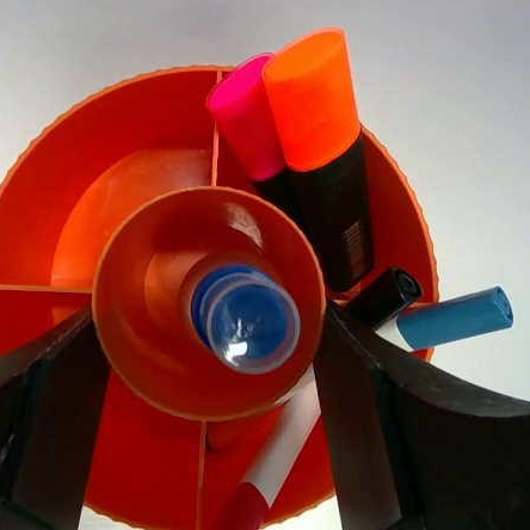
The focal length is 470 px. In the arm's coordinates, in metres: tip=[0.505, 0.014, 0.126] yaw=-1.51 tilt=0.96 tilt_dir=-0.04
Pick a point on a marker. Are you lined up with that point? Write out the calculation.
Marker: at (307, 76)
Spot straight below the gripper: (212, 308)
Offset right in the image ≈ 0.022 m
Offset up in the image ≈ 0.061 m
Image right, in the arm's axes = (cos(yaw), sin(yaw)) = (cos(-1.51), sin(-1.51)) = (0.061, -0.998)
Image up, in the arm's axes = (-sin(yaw), cos(yaw)) = (0.998, 0.061)
Move = offset right × image right + offset up × image up = 0.022 × (0.061, -0.998) + 0.061 × (0.998, 0.061) = (0.062, -0.018) m
Target = tip + move = (0.505, 0.014) + (0.062, -0.018) = (0.567, -0.004) m
Length of the move = √(0.062² + (-0.018)²) = 0.065 m
Lined up (within 0.02 m)? 0.065 ≥ 0.02, so no
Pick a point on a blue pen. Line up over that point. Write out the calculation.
Blue pen: at (478, 314)
Spot straight below the gripper: (212, 308)
Offset right in the image ≈ 0.075 m
Offset up in the image ≈ -0.002 m
Image right, in the arm's axes = (cos(yaw), sin(yaw)) = (cos(-1.51), sin(-1.51)) = (0.061, -0.998)
Image up, in the arm's axes = (-sin(yaw), cos(yaw)) = (0.998, 0.061)
Move = offset right × image right + offset up × image up = 0.075 × (0.061, -0.998) + (-0.002) × (0.998, 0.061) = (0.003, -0.075) m
Target = tip + move = (0.505, 0.014) + (0.003, -0.075) = (0.508, -0.061) m
Length of the move = √(0.003² + (-0.075)²) = 0.075 m
Lined up before moving (within 0.02 m)? 0.075 ≥ 0.02, so no
